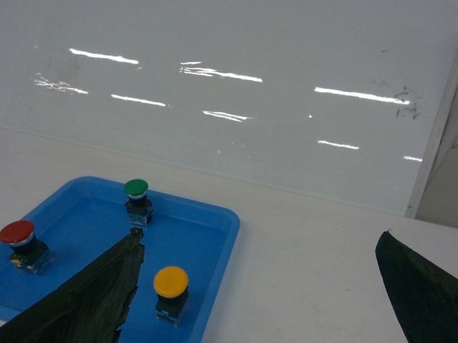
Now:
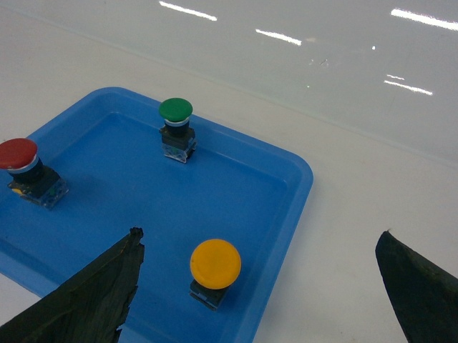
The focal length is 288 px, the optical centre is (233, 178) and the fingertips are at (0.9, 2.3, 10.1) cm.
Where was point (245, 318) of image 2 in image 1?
[196, 322]
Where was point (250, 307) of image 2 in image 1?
[200, 314]
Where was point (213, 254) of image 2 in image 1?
[168, 275]
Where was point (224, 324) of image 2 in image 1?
[183, 335]
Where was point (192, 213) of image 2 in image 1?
[154, 261]
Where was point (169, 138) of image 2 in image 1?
[133, 208]
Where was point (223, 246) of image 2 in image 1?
[175, 270]
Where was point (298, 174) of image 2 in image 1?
[230, 222]
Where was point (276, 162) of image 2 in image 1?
[213, 216]
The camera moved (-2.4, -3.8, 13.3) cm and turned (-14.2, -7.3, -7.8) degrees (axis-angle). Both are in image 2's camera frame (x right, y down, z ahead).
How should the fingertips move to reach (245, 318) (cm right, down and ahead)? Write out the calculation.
Same point in image 1: (196, 322)
Lens distortion: small
Corrected for the turn = (196, 322) rotated by (14.2, 7.3, 7.8) degrees = (222, 237)
Shift in y = 237 - 318 = -81 px
Pixels from centre = 237 - 178 = 59 px
Depth = (focal length * move down - pixels from centre * move ahead) / shift = (288 * (-3.8) - 59 * 13.3) / (-81) = (-1094.4 - 784.7) / (-81) = -1879.1 / (-81) = 23.2 cm
Right of the camera = (x - centre x) * depth / focal length = (245 - 233) * 23.2 / 288 = 1.0 cm
Down from the camera = (y - centre y) * depth / focal length = (318 - 178) * 23.2 / 288 = 11.3 cm
Offset = (right, down, depth) - fingertips = (1.0, 11.3, 23.2) - (0.9, 2.3, 10.1) = (0.1, 9.0, 13.1) cm
Between the fingers? no
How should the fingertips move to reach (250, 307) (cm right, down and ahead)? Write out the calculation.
Same point in image 1: (200, 314)
Lens distortion: small
Corrected for the turn = (200, 314) rotated by (14.2, 7.3, 7.8) degrees = (226, 231)
Shift in y = 231 - 307 = -76 px
Pixels from centre = 231 - 178 = 53 px
Depth = (focal length * move down - pixels from centre * move ahead) / shift = (288 * (-3.8) - 53 * 13.3) / (-76) = (-1094.4 - 704.9) / (-76) = -1799.3 / (-76) = 23.7 cm
Right of the camera = (x - centre x) * depth / focal length = (250 - 233) * 23.7 / 288 = 1.4 cm
Down from the camera = (y - centre y) * depth / focal length = (307 - 178) * 23.7 / 288 = 10.6 cm
Offset = (right, down, depth) - fingertips = (1.4, 10.6, 23.7) - (0.9, 2.3, 10.1) = (0.5, 8.3, 13.6) cm
Between the fingers? no
